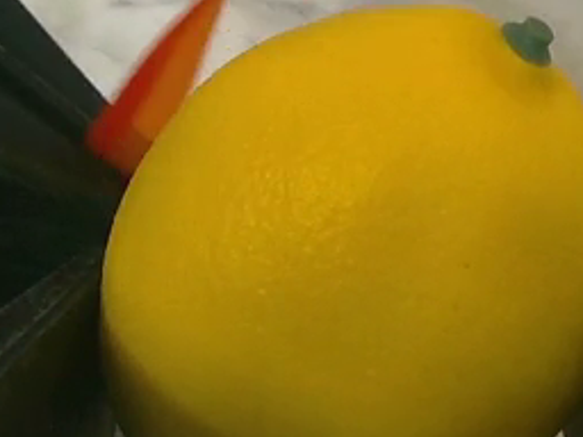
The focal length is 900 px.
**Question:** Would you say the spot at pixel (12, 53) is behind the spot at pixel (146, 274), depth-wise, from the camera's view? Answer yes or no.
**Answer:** yes

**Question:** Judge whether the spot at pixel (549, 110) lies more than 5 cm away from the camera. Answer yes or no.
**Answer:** yes

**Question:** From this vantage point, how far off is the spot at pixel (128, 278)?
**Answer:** 10.9 cm

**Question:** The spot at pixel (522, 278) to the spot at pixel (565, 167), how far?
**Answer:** 1.4 cm

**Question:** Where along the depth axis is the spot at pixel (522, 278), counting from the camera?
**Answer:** 9.7 cm

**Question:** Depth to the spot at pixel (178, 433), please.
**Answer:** 10.9 cm

